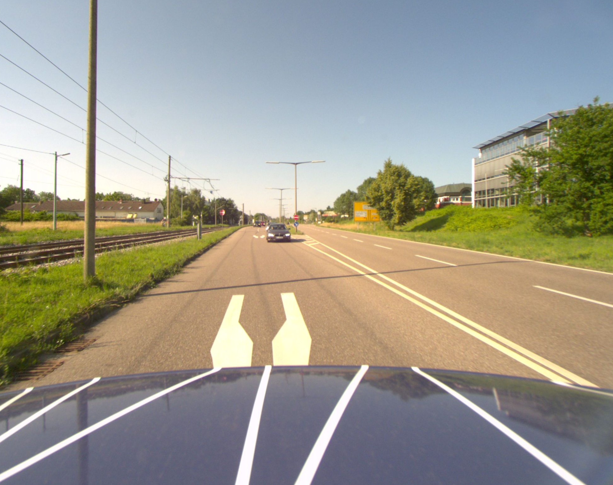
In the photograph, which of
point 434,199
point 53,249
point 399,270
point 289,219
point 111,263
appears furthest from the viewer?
point 434,199

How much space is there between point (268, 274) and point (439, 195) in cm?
6904

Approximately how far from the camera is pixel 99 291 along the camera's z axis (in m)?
5.66

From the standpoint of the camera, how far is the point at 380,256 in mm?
14173

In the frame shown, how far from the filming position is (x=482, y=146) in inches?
2313

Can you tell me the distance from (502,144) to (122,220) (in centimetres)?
8457

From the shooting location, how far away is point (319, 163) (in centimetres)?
3525

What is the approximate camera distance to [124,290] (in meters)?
6.14

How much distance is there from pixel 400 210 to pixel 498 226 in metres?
9.95

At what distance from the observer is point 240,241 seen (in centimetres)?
2312

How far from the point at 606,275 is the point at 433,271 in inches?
162

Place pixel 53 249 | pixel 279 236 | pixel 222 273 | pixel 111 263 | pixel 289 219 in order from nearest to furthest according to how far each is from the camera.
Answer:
pixel 111 263
pixel 222 273
pixel 53 249
pixel 279 236
pixel 289 219

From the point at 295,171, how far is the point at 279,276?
91.0 ft

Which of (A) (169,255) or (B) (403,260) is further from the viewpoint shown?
(B) (403,260)

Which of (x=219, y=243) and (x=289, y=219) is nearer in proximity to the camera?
(x=219, y=243)

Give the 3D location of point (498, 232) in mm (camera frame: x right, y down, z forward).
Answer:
(18725, -1148, 31337)

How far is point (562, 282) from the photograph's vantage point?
8423 millimetres

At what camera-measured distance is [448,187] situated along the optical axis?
73692mm

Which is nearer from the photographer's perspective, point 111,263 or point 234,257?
point 111,263

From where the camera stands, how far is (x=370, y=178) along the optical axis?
246ft

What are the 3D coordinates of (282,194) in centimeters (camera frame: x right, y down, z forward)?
(-567, -1070, 6265)

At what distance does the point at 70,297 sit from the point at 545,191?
29.6m

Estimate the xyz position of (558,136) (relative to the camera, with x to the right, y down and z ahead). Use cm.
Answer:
(1872, -808, 2387)
